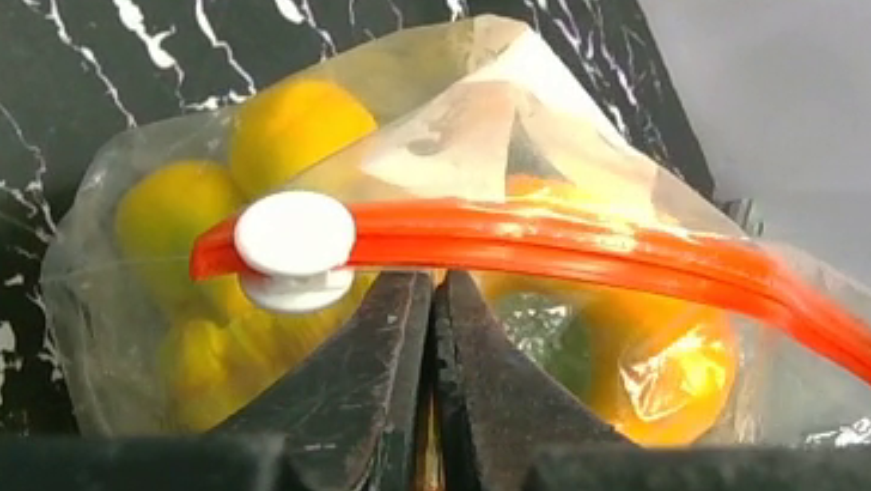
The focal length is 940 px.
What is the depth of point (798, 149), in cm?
74.6
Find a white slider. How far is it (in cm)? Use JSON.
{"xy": [295, 238], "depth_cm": 12.8}
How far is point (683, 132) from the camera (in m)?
0.71
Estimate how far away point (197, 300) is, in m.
0.17
